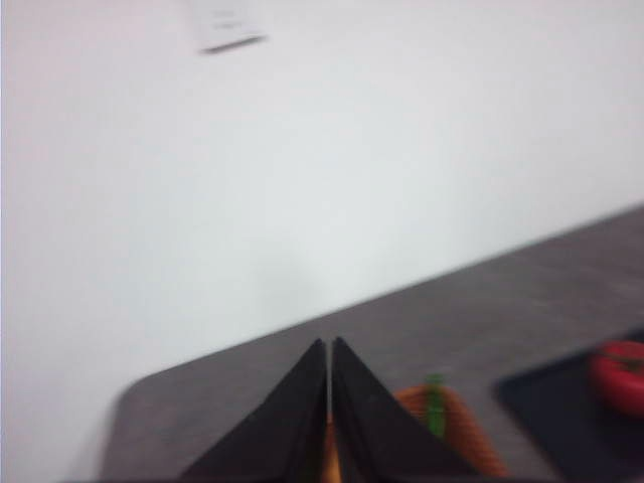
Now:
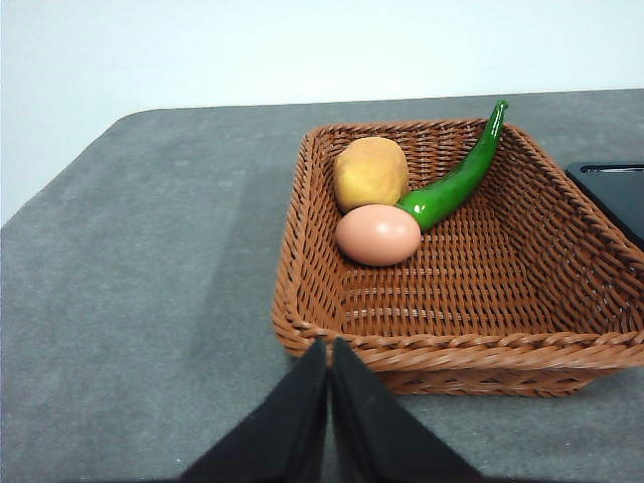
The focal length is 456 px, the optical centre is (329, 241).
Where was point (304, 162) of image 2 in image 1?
out of view
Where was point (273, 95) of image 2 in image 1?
[227, 341]
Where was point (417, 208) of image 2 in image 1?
out of view
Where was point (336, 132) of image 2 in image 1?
hidden
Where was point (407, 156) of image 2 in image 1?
hidden
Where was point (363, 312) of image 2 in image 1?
out of view
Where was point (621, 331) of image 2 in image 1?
out of view
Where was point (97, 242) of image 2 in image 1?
out of view
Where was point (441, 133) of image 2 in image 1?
hidden
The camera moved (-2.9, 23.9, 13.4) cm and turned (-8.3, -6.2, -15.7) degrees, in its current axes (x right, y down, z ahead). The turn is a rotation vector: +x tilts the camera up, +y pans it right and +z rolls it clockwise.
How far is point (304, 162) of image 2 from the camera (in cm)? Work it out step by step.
Match in image 1: out of view, so can't triangulate
Estimated depth ≈ 36.9 cm
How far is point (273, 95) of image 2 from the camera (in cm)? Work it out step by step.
Match in image 1: (227, 341)
Lens distortion: small
With the camera's turn undone = (227, 341) rotated by (8.3, 6.2, 15.7) degrees = (265, 250)
Parallax in y = 250 − 95 = 155 px
Pixels from centre = 250 − 241 = 9 px
Depth = (focal length × move down − pixels from centre × move ahead) / parallax = (456 × 23.9 − 9 × 13.4) / 155 = (10898.4 − 120.6) / 155 = 10777.8 / 155 = 69.5 cm
